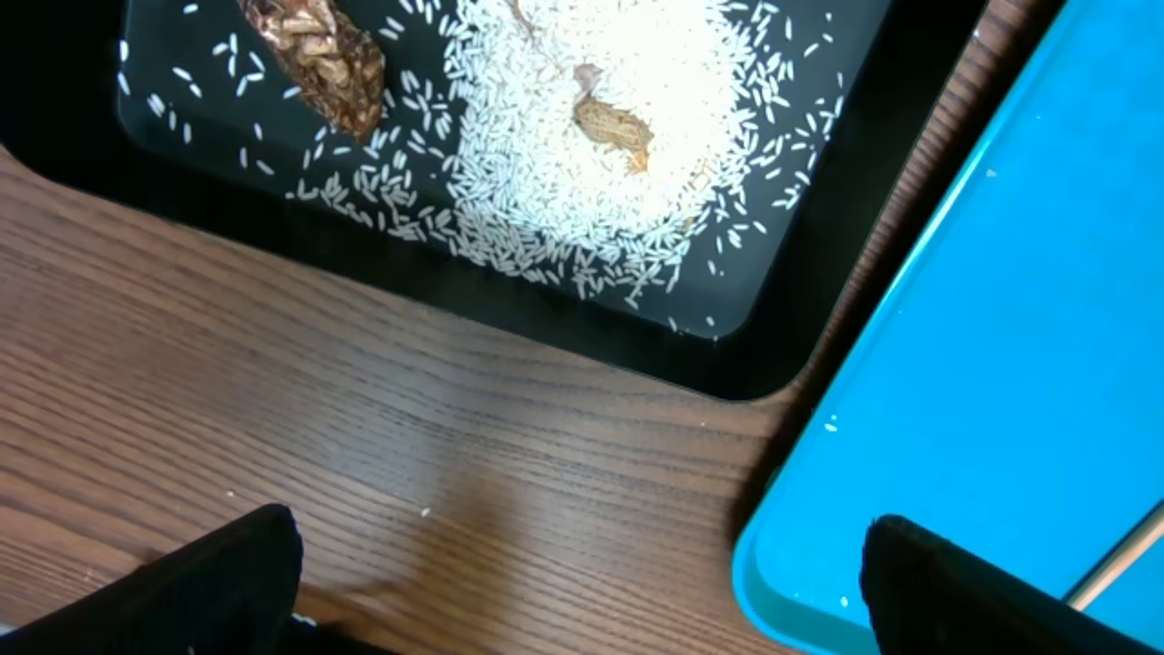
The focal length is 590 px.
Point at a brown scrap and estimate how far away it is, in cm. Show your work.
Position in the image: (330, 57)
Edges: (291, 79), (359, 31)
Span in the image = √((359 − 291)² + (79 − 31)²) = 83 px
Real span ≈ 2.7 cm
Distance from the camera = focal length × real span ÷ span in the image = 590 × 2.7 ÷ 83 = 19.2 cm
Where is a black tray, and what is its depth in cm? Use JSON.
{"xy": [66, 130], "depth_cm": 18.9}
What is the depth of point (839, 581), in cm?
28.3
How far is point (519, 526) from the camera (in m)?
0.270
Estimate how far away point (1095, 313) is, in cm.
24.4
